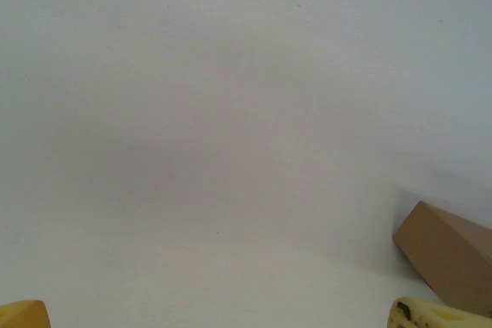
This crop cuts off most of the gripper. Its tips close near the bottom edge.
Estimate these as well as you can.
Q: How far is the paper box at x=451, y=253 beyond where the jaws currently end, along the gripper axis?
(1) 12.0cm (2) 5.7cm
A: (1)
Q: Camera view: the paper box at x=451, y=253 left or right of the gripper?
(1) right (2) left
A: (1)
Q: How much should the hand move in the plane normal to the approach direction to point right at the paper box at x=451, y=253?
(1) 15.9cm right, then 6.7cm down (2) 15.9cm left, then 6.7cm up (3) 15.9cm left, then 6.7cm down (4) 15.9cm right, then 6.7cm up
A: (1)
